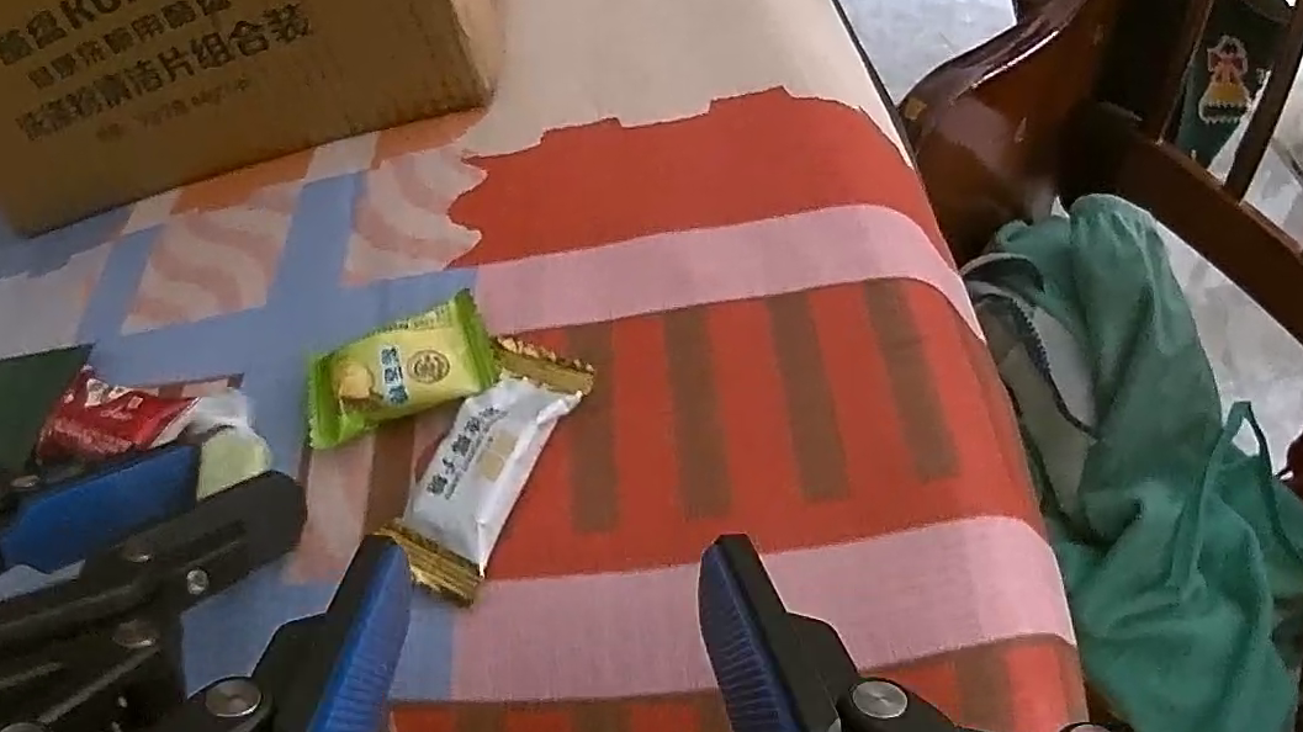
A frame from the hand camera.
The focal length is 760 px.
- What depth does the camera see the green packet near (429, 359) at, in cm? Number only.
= 16.9
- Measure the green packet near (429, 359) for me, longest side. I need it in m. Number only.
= 0.046
